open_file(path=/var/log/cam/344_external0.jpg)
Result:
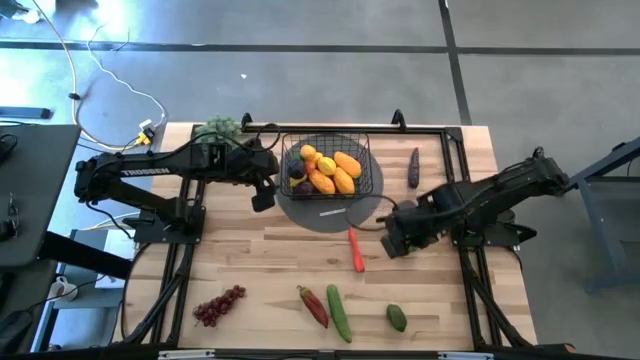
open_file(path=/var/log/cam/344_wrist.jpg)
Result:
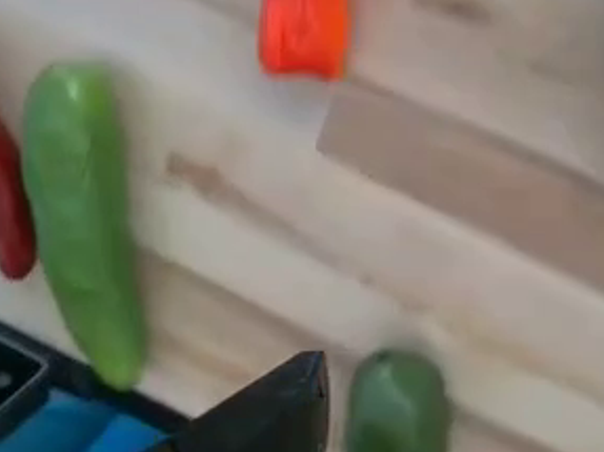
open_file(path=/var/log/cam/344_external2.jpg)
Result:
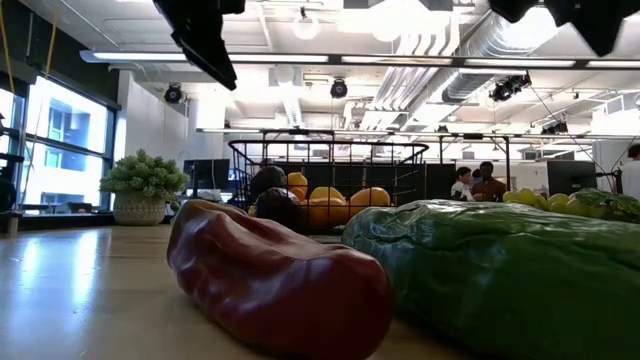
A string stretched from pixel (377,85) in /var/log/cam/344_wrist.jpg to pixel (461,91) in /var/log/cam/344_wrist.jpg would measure 1.4 inches.
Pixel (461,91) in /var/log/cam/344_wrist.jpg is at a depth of 10.5 inches.
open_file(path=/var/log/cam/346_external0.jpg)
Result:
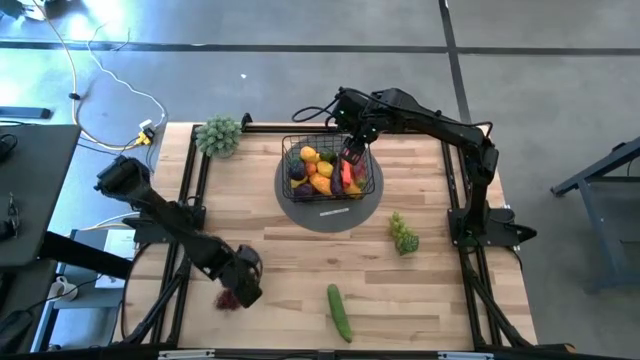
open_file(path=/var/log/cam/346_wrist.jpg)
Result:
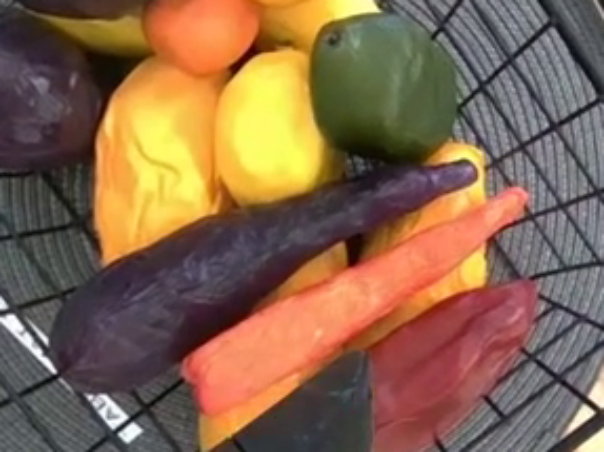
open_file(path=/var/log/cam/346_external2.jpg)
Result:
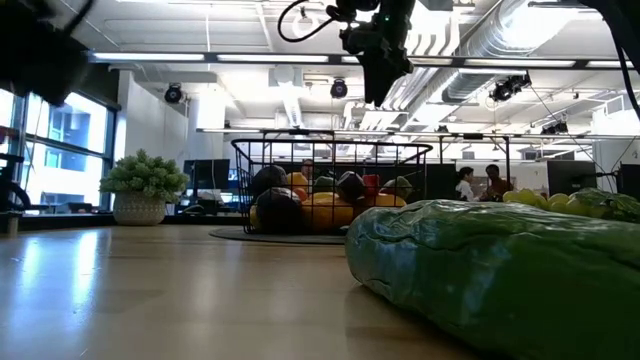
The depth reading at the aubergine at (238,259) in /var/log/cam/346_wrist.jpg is 9.6 inches.
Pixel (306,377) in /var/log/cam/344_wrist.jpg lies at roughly 3.8 inches from the camera.
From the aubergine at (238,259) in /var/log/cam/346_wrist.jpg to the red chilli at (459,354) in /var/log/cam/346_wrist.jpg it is 3.5 inches.
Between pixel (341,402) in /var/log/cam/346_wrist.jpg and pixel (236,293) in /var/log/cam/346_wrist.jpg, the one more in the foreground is pixel (341,402) in /var/log/cam/346_wrist.jpg.
